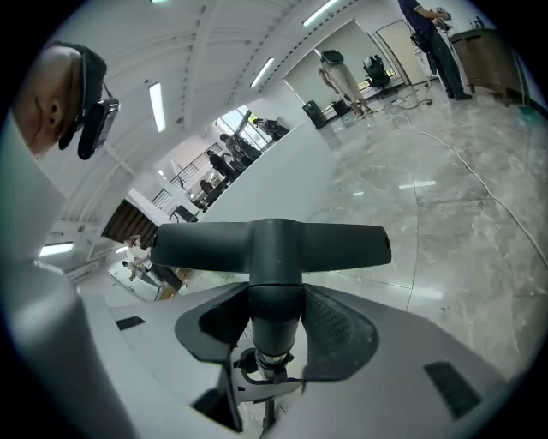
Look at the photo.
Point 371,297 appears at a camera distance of 14.7 inches.
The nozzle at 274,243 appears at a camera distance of 4.0 inches.
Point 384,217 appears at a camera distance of 21.1 inches.
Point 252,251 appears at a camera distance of 4.1 inches.
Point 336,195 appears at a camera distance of 36.7 inches.
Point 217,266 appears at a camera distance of 4.1 inches.
